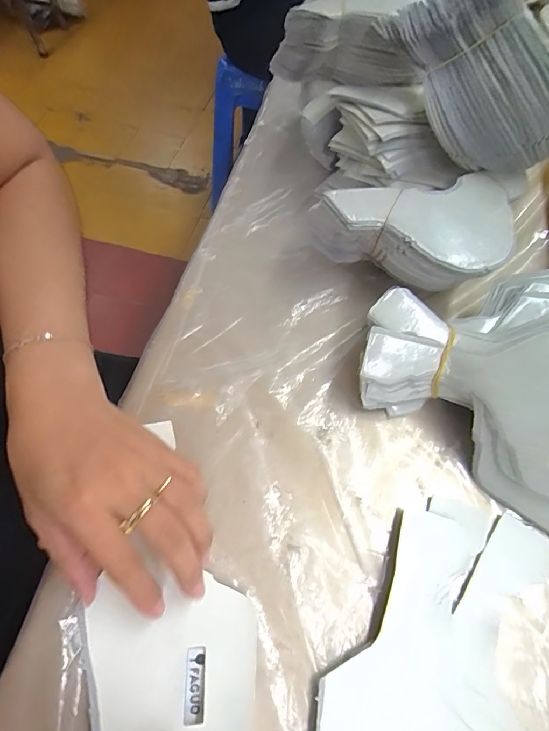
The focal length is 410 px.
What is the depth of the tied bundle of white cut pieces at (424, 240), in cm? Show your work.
Edge pixels: (314, 244), (513, 222)
Physical span ≈ 17.4 cm
Span in pixels = √((513 - 314)² + (244 - 222)²) = 200 px
Distance = focal length · physical span / span in pixels = 410 · 17.4 / 200 = 35.7 cm
